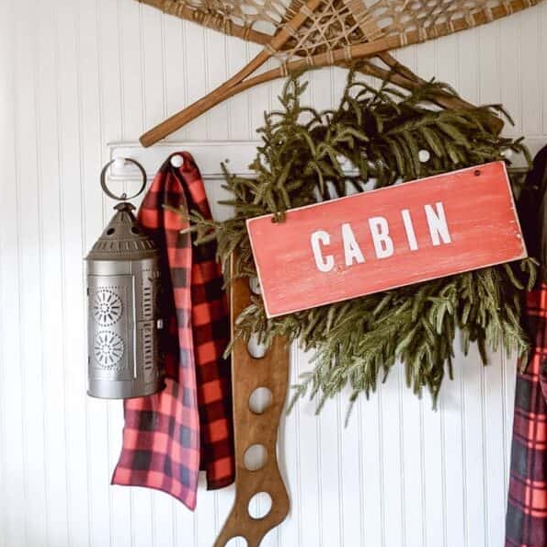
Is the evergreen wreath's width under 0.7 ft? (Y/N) N
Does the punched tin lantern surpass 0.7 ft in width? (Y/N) N
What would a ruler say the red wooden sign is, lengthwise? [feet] 1.4
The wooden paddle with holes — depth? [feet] 5.1
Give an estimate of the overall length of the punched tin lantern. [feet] 1.3
